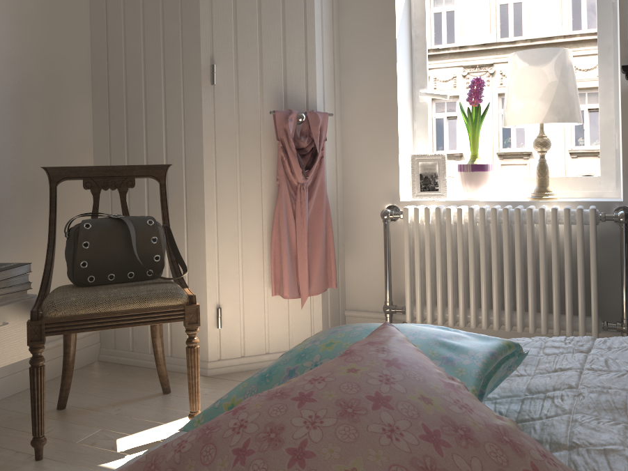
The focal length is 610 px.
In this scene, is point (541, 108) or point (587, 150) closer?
point (541, 108)

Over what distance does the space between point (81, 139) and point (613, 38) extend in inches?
95.9

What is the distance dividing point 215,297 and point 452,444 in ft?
7.20

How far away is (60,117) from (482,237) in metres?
1.88

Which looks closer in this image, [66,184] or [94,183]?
[94,183]

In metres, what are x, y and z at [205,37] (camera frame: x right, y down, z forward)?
(-0.46, -0.83, 2.52)

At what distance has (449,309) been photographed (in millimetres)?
2698

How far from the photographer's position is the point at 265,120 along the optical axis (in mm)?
2648

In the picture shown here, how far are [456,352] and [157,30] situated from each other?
223 centimetres

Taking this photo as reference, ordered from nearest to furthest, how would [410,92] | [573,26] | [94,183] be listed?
1. [94,183]
2. [573,26]
3. [410,92]

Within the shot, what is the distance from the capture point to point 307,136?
268cm

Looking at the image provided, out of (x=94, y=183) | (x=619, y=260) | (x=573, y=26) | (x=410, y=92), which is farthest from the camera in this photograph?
(x=410, y=92)

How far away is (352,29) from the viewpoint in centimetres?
291

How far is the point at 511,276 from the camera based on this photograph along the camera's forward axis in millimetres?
2650

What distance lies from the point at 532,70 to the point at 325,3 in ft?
3.23

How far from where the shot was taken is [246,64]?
8.51 ft

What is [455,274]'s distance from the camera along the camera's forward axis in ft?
9.02

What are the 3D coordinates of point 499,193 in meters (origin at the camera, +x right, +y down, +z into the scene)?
(0.90, -0.20, 2.97)

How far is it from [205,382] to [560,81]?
193 cm

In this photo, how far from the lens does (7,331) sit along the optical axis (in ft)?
6.84

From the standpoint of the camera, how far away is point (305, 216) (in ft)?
8.78

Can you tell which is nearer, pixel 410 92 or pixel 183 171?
pixel 183 171

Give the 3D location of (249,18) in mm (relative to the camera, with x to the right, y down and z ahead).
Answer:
(-278, -935, 2578)
